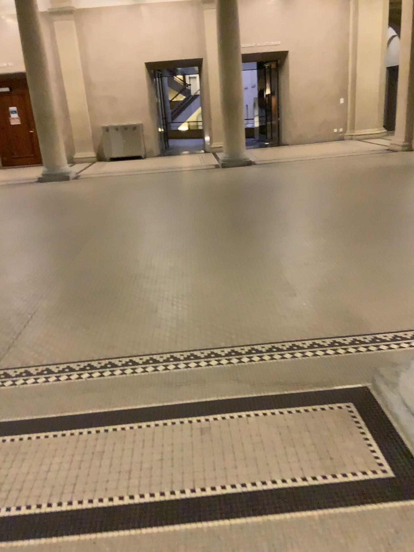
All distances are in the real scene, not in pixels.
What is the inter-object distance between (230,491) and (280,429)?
1.36 ft

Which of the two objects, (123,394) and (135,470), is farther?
(123,394)

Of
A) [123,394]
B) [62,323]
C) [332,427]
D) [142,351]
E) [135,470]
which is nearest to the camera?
[135,470]

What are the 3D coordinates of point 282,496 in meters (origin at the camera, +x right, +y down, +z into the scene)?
(0.29, 0.85, 1.72)

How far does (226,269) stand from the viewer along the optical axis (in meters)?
4.09

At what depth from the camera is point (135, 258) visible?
456 centimetres

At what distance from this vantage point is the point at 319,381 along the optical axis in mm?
2385

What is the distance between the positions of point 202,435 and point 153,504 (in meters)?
0.41

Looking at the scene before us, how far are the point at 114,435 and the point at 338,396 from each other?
3.57ft

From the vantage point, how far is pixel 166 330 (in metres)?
3.08

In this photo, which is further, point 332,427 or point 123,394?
point 123,394

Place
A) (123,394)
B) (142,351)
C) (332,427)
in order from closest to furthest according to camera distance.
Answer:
(332,427), (123,394), (142,351)

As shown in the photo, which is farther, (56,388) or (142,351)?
(142,351)

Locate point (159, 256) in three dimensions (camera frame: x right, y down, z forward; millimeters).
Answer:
(-463, -133, 4574)

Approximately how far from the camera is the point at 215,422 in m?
2.14

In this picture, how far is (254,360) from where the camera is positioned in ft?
8.66

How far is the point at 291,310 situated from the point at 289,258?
1.10 meters

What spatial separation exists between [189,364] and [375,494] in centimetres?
123

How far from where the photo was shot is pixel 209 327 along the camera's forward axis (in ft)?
10.0

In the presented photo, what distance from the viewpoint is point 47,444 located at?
2.08 m

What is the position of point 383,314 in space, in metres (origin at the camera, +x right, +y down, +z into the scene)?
(1.17, 0.29, 3.01)

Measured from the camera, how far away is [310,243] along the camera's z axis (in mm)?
4586

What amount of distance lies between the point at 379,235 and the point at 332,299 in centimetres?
165
